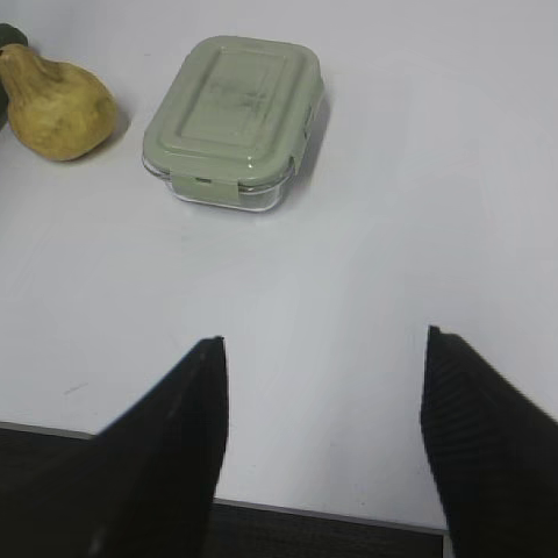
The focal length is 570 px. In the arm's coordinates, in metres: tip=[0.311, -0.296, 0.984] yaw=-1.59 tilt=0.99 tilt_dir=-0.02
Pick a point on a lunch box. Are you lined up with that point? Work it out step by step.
Lunch box: pixel (235, 120)
Where the gripper would land if it went straight down: (316, 526)
Offset right in the image ≈ -0.055 m
Offset up in the image ≈ 0.244 m
Image right, in the arm's axes = (cos(yaw), sin(yaw)) = (cos(-1.59), sin(-1.59)) = (-0.019, -1.000)
Image up, in the arm's axes = (-sin(yaw), cos(yaw)) = (1.000, -0.019)
Move = offset right × image right + offset up × image up = -0.055 × (-0.019, -1.000) + 0.244 × (1.000, -0.019) = (0.245, 0.050) m
Goal = tip + move = (0.311, -0.296) + (0.245, 0.050) = (0.556, -0.246) m
Length of the move = √(0.245² + 0.050²) = 0.250 m
Lined up (within 0.02 m)? 0.250 ≥ 0.02, so no
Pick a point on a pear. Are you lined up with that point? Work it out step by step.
Pear: pixel (57, 105)
Where the gripper would land if it went straight down: (316, 526)
Offset right in the image ≈ -0.182 m
Offset up in the image ≈ 0.269 m
Image right, in the arm's axes = (cos(yaw), sin(yaw)) = (cos(-1.59), sin(-1.59)) = (-0.019, -1.000)
Image up, in the arm's axes = (-sin(yaw), cos(yaw)) = (1.000, -0.019)
Move = offset right × image right + offset up × image up = -0.182 × (-0.019, -1.000) + 0.269 × (1.000, -0.019) = (0.272, 0.177) m
Goal = tip + move = (0.311, -0.296) + (0.272, 0.177) = (0.583, -0.119) m
Length of the move = √(0.272² + 0.177²) = 0.325 m
Lined up (within 0.02 m)? 0.325 ≥ 0.02, so no
